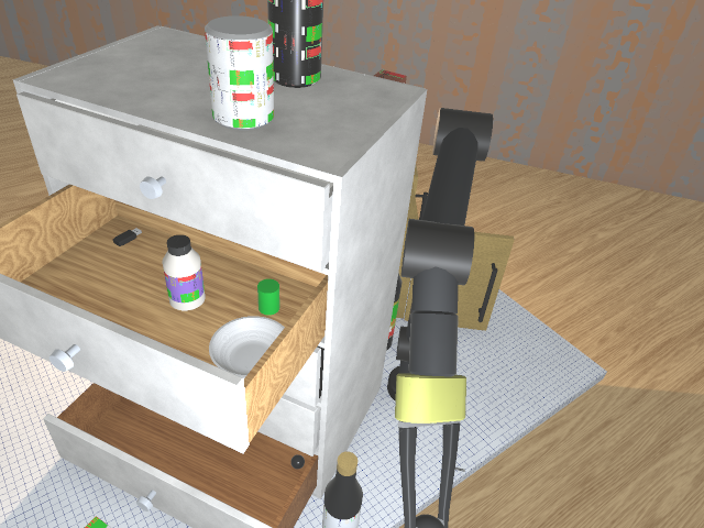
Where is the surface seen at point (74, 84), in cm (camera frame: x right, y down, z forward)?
(-36.2, -23.4, 73.9)

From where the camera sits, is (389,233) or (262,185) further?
(389,233)

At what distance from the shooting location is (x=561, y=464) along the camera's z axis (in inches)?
72.49

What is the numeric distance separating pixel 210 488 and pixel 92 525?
0.20m

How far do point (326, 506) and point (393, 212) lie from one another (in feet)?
1.53

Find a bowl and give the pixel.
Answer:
[242, 343]

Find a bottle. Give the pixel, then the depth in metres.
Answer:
(183, 274), 0.755 metres

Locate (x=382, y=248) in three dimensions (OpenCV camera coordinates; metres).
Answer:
(0.046, -0.024, 0.855)

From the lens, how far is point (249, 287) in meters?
0.84

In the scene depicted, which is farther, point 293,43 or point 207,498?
point 207,498

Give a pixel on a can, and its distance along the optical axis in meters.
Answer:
(240, 72), 0.623 meters

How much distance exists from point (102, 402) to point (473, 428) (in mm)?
731

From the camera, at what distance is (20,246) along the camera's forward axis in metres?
0.80

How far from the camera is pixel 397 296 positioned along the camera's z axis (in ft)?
3.97

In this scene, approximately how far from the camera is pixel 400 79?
4.261ft

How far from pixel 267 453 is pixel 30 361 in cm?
56.9

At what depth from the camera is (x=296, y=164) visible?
61.8 centimetres

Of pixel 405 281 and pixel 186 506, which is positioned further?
pixel 405 281

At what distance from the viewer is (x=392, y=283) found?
99.8 centimetres

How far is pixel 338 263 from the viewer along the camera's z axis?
2.237ft
